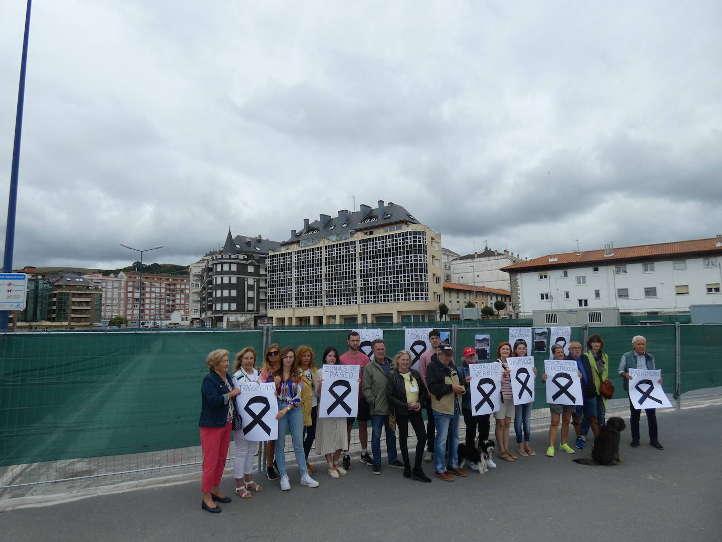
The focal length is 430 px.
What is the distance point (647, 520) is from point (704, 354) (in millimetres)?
9017

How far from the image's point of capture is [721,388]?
1193cm

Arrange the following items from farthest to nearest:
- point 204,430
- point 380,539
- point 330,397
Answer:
point 330,397 → point 204,430 → point 380,539

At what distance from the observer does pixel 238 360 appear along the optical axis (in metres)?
5.70

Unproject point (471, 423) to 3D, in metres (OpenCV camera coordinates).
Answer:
(1.67, 2.31, 6.58)

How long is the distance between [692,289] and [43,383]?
60206mm

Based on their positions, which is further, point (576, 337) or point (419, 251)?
point (419, 251)

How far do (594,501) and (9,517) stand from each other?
21.6 feet

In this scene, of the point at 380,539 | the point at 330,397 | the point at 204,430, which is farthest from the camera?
the point at 330,397

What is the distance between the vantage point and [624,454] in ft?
23.1

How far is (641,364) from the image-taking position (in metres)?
7.89

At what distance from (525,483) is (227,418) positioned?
396 cm

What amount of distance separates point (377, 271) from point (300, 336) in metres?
67.0

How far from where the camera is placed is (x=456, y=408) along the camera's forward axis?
20.8ft

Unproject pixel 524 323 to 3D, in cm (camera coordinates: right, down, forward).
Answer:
(1338, 427, 3566)

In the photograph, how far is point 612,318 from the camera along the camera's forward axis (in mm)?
37938

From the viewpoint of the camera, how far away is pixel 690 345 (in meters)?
11.1

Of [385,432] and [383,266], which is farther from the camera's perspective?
[383,266]

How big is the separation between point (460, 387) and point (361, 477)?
186 cm

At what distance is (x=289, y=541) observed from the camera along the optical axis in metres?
4.25

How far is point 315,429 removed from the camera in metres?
6.31

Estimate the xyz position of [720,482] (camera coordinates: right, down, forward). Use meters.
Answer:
(4.74, 2.78, 5.72)

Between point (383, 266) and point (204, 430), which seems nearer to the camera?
point (204, 430)
